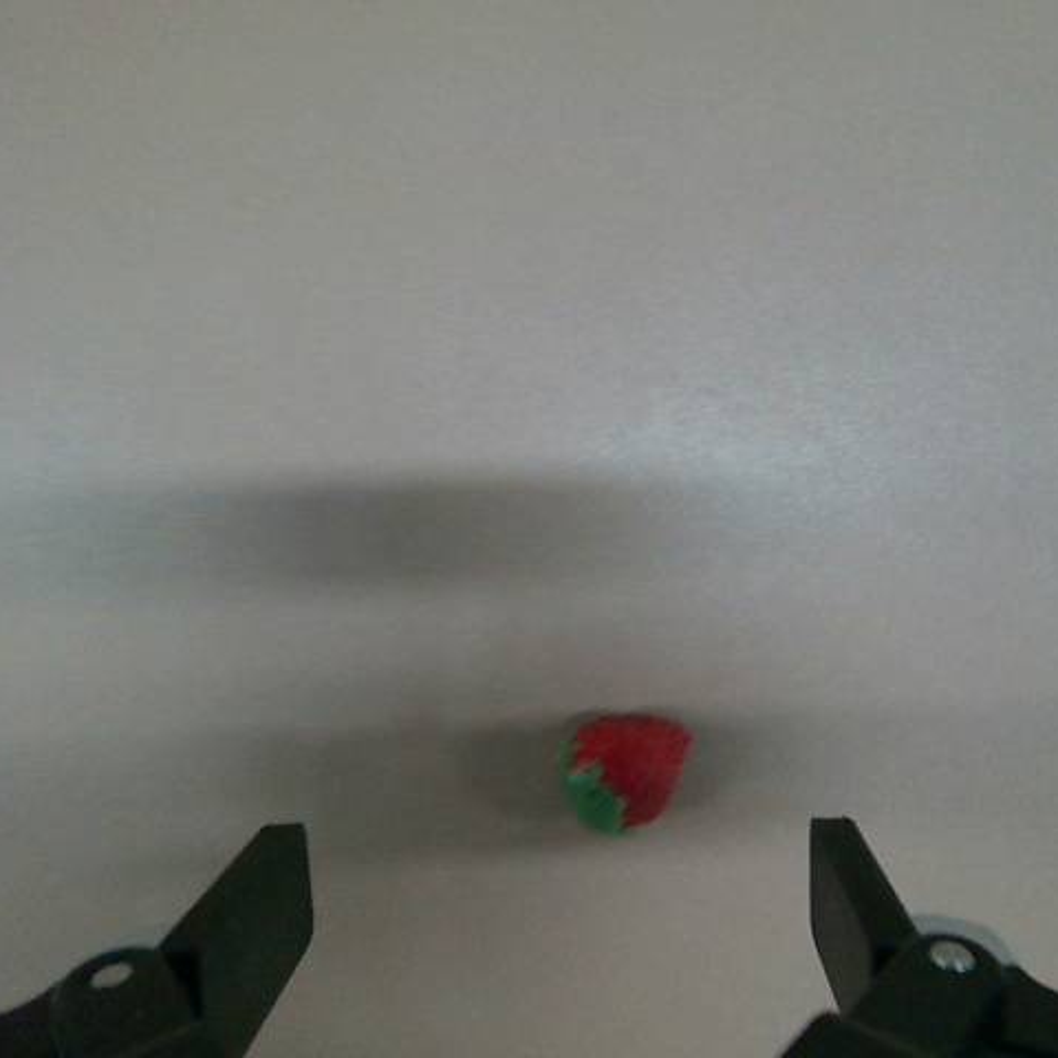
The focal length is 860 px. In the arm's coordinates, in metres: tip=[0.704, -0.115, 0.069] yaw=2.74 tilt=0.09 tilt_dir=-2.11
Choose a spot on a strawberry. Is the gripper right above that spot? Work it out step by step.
Strawberry: pixel (629, 772)
Going straight down, the gripper lands at: (571, 759)
Error right in the picture ≈ 0.014 m
Error up in the picture ≈ -0.003 m
Picture right, in the arm's axes = (cos(yaw), sin(yaw)) = (cos(2.74), sin(2.74)) = (-0.920, 0.391)
Picture up, in the arm's axes = (-sin(yaw), cos(yaw)) = (-0.391, -0.920)
Move = error right · picture right + error up · picture up = 0.014 · (-0.920, 0.391) + (-0.003) · (-0.391, -0.920) = (-0.012, 0.008) m
Goal = tip + move = (0.704, -0.115) + (-0.012, 0.008) = (0.692, -0.107) m
Length of the move = √((-0.012)² + 0.008²) = 0.014 m
Lined up (within 0.02 m)? 0.014 < 0.02, so yes
